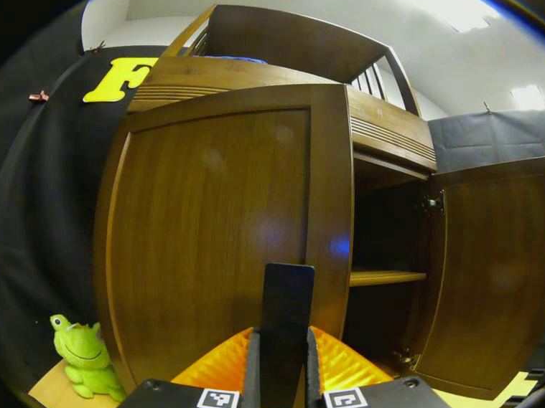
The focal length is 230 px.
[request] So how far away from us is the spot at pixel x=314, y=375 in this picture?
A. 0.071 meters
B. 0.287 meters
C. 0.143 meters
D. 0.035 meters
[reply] A. 0.071 meters
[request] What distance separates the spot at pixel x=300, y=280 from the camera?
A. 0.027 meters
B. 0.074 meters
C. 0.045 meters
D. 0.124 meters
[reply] D. 0.124 meters
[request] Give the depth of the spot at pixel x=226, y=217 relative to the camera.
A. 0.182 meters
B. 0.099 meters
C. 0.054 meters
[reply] A. 0.182 meters
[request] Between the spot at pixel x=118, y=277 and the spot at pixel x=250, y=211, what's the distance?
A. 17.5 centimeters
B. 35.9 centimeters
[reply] A. 17.5 centimeters
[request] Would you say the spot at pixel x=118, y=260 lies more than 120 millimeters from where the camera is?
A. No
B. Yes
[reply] B. Yes
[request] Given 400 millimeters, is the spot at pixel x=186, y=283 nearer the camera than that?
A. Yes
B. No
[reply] A. Yes
